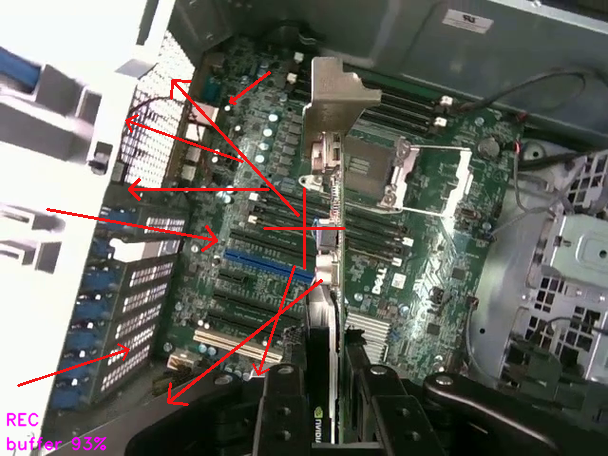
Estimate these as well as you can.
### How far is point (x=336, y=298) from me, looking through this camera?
approx. 15.0 cm

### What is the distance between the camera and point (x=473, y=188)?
approx. 36.0 cm

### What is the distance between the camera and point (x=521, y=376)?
approx. 30.0 cm

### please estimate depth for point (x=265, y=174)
approx. 36.1 cm

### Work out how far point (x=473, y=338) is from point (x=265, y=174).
approx. 26.5 cm

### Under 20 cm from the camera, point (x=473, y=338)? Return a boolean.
false

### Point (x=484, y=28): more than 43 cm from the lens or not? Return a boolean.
false

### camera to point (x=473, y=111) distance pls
approx. 35.9 cm

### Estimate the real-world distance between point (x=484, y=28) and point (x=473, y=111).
approx. 11.7 cm

